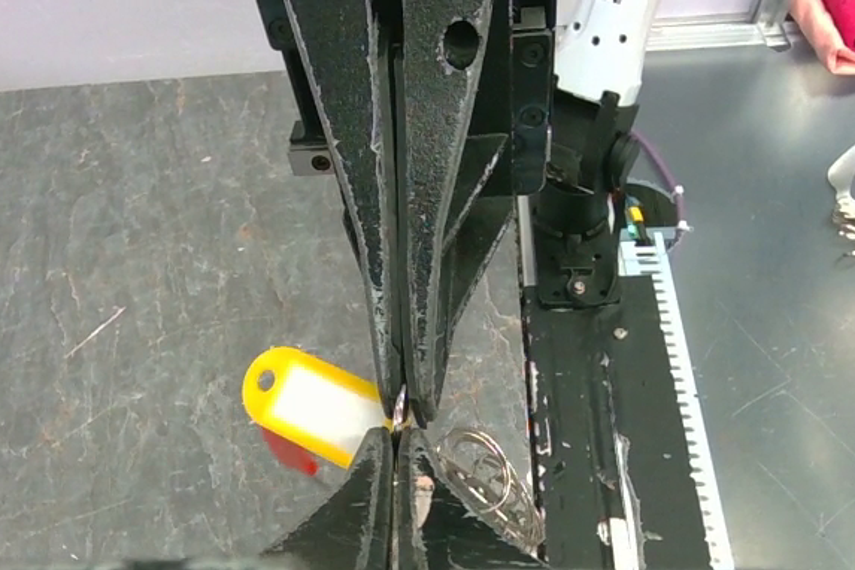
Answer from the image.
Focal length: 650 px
Does the direction the gripper faces take it within 5 centimeters of the yellow tag at (312, 402)? Reply YES or NO. -> YES
